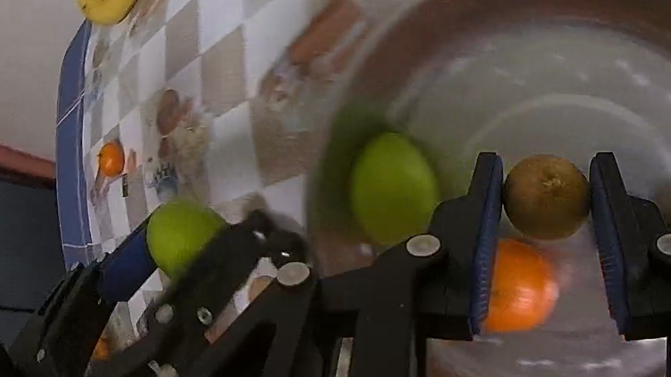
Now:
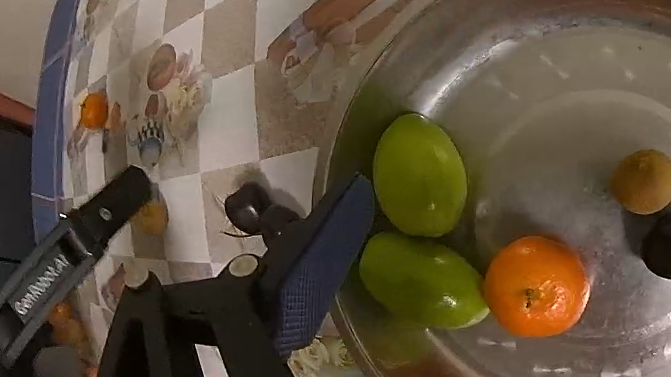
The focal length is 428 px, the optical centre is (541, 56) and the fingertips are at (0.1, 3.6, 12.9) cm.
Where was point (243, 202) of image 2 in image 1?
[251, 228]
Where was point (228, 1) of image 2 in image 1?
[219, 43]
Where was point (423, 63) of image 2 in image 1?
[390, 86]
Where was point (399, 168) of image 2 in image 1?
[374, 187]
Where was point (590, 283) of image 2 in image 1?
[560, 280]
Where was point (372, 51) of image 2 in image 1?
[343, 81]
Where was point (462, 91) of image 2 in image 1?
[428, 108]
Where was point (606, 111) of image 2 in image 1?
[564, 114]
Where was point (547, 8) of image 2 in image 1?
[496, 22]
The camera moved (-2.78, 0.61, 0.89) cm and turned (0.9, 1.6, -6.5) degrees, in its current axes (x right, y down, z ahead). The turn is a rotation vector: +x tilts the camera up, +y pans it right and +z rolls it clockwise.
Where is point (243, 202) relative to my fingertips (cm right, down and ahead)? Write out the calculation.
Same point in image 1: (251, 228)
Lens distortion: too large to triangulate
Depth ≈ 17.8 cm
Right of the camera ≈ -16.0 cm
Down from the camera ≈ 7.8 cm
Offset = (right, down, depth) - fingertips = (-16.0, 7.8, 17.8) - (0.1, 3.6, 12.9) = (-16.1, 4.2, 4.9) cm
Between the fingers? no
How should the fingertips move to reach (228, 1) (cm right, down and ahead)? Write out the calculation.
Same point in image 1: (219, 43)
Lens distortion: too large to triangulate
Depth ≈ 24.8 cm
Right of the camera ≈ -22.8 cm
Down from the camera ≈ -4.1 cm
Offset = (right, down, depth) - fingertips = (-22.8, -4.1, 24.8) - (0.1, 3.6, 12.9) = (-22.9, -7.7, 11.9) cm
Between the fingers? no
